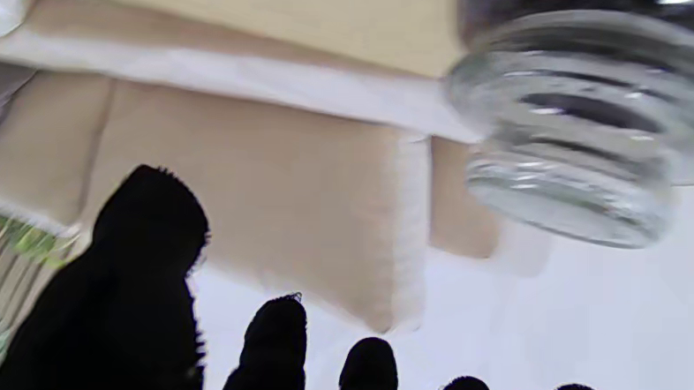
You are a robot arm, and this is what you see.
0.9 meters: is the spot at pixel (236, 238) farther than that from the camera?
Nope
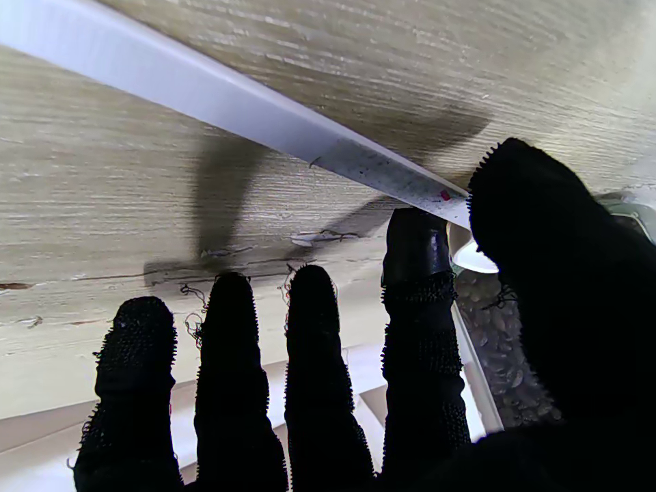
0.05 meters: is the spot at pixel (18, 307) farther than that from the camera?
Yep
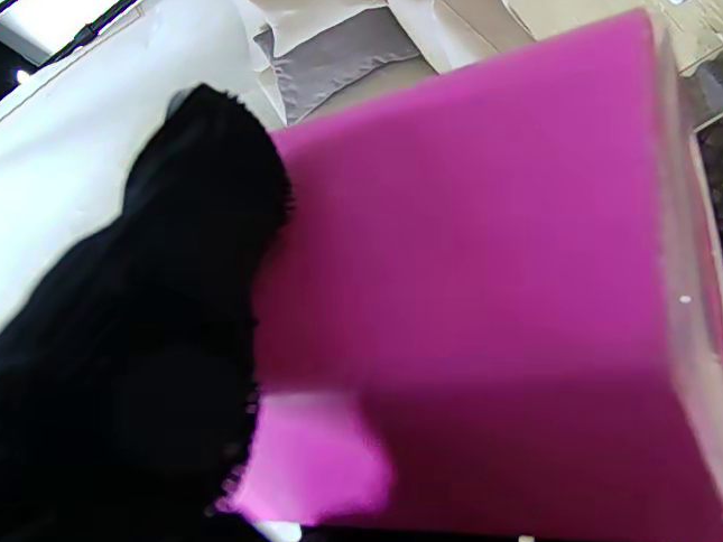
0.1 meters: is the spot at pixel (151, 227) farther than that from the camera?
Nope
